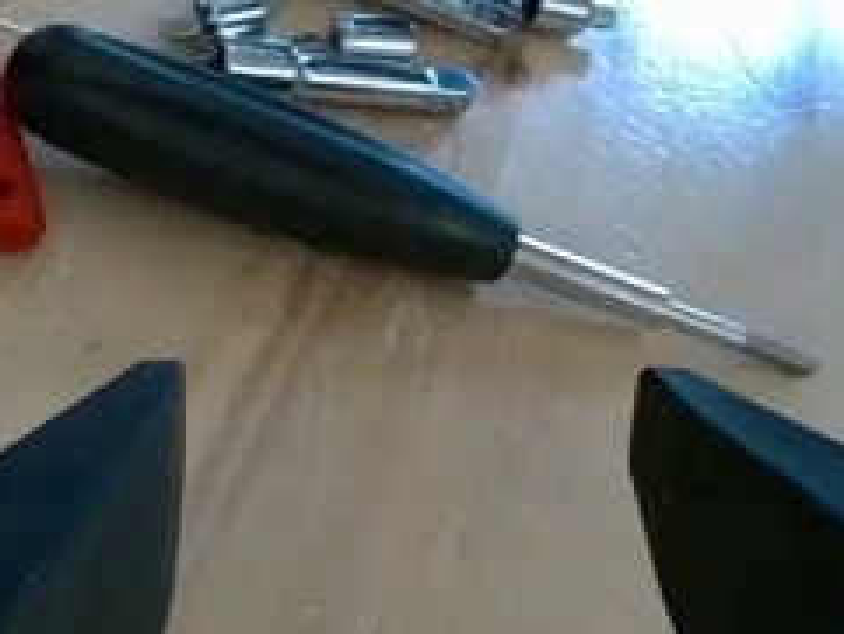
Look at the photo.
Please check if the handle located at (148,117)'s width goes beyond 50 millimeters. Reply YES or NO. NO
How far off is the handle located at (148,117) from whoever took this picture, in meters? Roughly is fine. 0.24
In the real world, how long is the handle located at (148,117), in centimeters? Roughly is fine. 12
